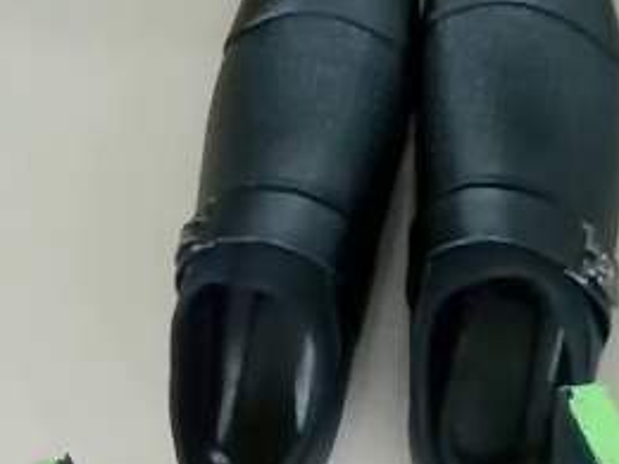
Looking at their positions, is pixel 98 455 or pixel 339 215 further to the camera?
pixel 98 455

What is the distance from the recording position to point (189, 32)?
398 millimetres

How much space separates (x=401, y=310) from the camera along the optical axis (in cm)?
40.4

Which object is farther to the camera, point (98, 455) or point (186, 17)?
point (98, 455)

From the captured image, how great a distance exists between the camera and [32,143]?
0.43 metres

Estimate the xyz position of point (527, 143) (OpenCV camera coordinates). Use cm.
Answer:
(8.1, -3.2, 31.5)

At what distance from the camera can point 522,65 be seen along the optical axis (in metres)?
0.32

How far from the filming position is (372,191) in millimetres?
332

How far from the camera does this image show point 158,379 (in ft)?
1.44

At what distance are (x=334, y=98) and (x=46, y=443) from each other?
267 mm

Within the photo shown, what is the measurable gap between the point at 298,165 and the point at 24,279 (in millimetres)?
196

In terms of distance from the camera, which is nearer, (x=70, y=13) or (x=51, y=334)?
(x=70, y=13)

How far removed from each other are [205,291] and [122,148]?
121mm

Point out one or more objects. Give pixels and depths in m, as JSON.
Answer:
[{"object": "shoes", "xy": [510, 127], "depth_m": 0.316}]

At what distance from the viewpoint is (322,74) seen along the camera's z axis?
1.096 ft

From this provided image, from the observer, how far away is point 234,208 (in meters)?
0.32

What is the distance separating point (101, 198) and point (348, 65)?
0.16 metres

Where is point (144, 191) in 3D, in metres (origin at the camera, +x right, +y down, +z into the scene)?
(-0.081, -0.020, 0.420)
